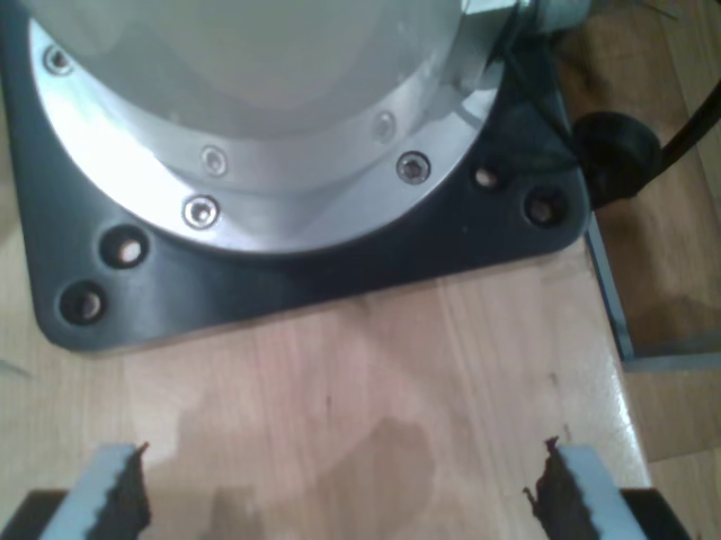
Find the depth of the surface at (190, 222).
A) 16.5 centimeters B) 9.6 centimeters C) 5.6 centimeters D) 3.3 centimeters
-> A
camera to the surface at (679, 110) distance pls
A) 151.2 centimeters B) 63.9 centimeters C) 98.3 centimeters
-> C
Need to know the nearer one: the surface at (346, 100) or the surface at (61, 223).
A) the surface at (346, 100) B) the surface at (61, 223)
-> A
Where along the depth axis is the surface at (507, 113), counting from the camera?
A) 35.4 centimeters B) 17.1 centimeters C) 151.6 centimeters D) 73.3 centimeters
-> B
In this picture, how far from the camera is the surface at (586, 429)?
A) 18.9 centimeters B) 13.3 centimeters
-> A
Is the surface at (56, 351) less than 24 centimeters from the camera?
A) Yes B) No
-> A
